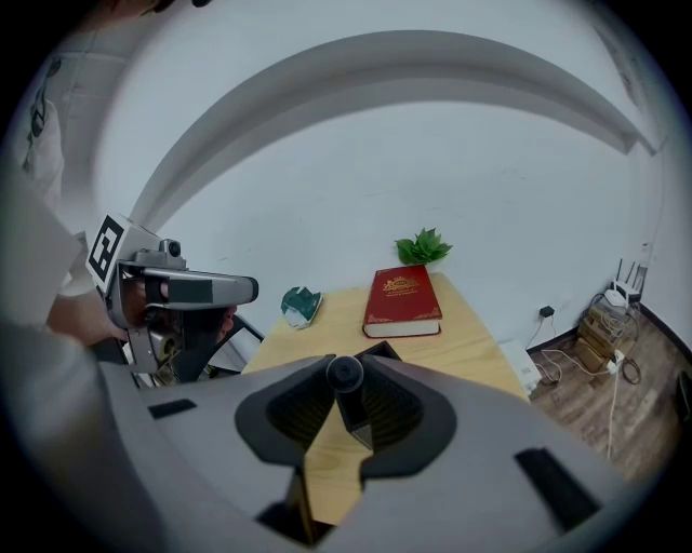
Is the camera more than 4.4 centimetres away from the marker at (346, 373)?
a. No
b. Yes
b. Yes

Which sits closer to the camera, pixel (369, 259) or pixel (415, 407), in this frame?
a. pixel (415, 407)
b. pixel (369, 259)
a. pixel (415, 407)

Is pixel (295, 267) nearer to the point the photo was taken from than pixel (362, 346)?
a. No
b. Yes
a. No

